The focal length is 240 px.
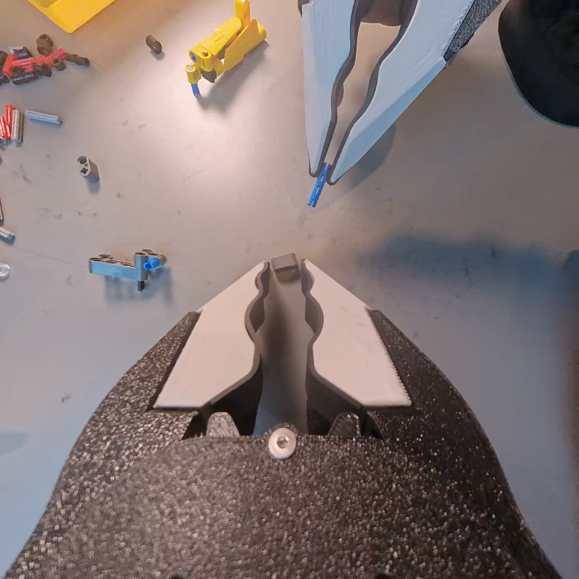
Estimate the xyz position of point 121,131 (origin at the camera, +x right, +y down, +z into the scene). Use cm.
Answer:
(-11.9, -11.2, 17.2)

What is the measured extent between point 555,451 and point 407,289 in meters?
0.119

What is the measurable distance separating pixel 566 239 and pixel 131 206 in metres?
0.288

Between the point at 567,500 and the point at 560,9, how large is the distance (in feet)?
1.023

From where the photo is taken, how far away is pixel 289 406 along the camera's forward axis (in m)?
0.141

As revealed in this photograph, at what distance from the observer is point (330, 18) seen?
9.9 centimetres

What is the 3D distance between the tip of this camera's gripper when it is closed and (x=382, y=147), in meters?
0.109

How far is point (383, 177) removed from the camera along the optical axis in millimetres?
167

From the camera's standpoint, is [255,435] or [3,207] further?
[3,207]

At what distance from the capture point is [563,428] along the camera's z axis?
139 millimetres

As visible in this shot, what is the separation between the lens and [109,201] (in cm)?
16.3

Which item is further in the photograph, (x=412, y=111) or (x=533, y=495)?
(x=412, y=111)

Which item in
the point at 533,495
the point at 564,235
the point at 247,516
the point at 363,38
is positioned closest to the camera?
the point at 247,516

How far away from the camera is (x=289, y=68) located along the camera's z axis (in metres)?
0.183

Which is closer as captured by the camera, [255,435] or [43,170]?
[255,435]

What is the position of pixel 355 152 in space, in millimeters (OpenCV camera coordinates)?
(34, -70, 123)

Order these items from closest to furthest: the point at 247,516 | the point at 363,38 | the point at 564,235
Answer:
the point at 247,516 → the point at 564,235 → the point at 363,38

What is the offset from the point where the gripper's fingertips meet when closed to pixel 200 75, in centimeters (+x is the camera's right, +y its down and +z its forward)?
(-6.2, -13.4, 1.6)

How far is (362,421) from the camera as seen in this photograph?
0.208ft

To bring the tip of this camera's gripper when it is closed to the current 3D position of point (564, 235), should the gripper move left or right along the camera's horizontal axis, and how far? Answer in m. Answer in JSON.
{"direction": "right", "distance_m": 0.181}

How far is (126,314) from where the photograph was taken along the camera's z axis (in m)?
0.150

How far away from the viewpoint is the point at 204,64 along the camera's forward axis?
0.160 m

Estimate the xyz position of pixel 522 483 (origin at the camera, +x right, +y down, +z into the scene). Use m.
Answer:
(0.128, 0.107, 0.134)

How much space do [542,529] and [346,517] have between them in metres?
0.177

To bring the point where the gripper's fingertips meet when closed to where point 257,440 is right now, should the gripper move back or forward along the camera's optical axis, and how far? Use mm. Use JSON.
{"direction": "back", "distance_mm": 99}

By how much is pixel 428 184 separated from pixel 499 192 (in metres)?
0.048

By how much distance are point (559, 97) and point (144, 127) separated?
0.288 meters
